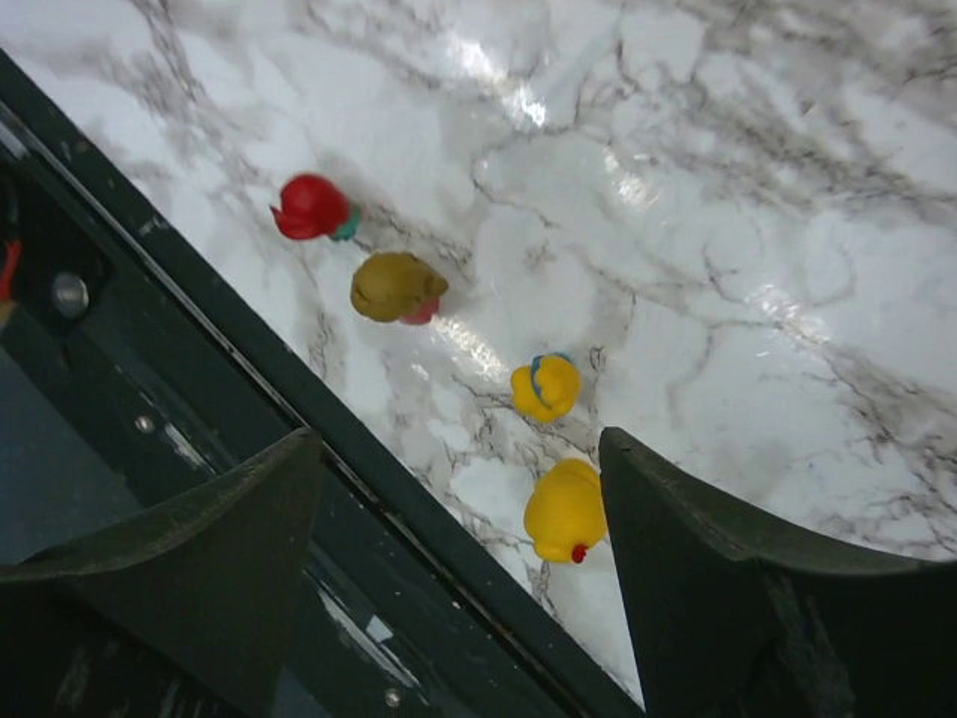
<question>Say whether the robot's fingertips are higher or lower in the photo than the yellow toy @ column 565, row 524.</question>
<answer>higher</answer>
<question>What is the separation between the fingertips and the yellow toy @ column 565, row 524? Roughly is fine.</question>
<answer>5 inches</answer>
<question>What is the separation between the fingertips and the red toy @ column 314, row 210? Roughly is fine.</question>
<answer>8 inches</answer>
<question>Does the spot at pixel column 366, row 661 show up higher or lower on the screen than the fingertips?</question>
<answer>lower</answer>
